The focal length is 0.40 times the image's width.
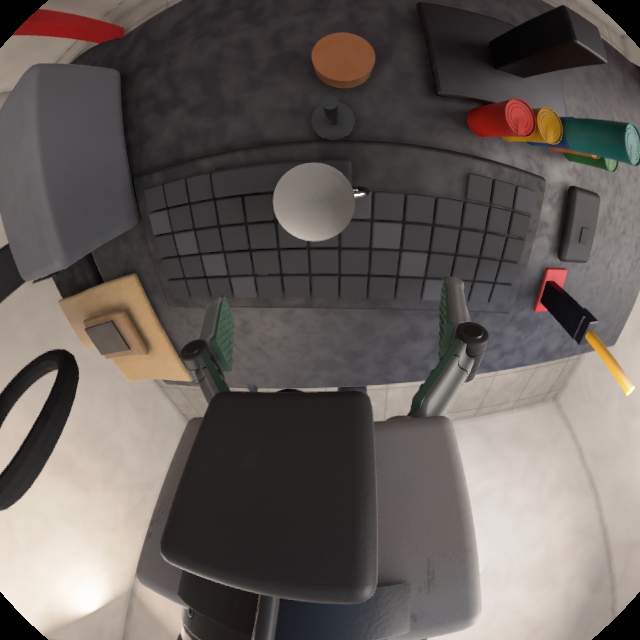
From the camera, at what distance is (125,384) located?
1.809 meters

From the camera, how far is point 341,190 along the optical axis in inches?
10.44

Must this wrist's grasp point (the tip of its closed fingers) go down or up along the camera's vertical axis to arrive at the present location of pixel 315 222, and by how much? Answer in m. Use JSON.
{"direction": "up", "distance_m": 0.106}

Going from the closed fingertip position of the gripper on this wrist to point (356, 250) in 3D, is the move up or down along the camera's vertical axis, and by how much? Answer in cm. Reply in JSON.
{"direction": "up", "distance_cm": 10.7}

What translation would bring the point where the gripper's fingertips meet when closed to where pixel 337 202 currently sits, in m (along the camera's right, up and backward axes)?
(0.013, 0.125, -0.116)

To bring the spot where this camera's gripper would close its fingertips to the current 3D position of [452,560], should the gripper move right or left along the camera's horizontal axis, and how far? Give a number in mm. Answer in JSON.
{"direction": "right", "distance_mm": 18}

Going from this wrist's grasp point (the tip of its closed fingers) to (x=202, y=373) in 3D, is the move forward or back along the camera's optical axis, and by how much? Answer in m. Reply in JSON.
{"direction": "back", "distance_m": 0.049}

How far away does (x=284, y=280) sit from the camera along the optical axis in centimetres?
46.5

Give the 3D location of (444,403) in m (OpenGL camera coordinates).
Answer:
(0.045, -0.030, -0.080)

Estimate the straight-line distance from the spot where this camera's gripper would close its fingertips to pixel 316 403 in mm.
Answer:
120

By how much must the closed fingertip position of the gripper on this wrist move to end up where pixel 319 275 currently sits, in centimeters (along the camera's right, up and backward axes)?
(-0.8, 6.9, -29.9)

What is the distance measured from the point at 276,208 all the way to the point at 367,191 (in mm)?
118

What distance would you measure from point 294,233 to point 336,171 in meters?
0.093

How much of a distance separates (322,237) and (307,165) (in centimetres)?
9.1

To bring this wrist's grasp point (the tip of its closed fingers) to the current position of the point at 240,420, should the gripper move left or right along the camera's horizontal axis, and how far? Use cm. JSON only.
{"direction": "left", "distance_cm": 2.1}

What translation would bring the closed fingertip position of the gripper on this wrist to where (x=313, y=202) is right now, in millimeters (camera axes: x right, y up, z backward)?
(-15, 126, -118)

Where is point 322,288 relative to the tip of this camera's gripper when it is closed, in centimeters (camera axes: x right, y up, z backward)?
(-0.3, 4.6, -31.2)

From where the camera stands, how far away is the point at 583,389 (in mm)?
1528

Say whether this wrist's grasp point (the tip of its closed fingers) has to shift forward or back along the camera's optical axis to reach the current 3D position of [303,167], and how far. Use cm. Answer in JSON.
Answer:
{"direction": "forward", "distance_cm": 9.4}

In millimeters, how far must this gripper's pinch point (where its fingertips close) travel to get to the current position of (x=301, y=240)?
290
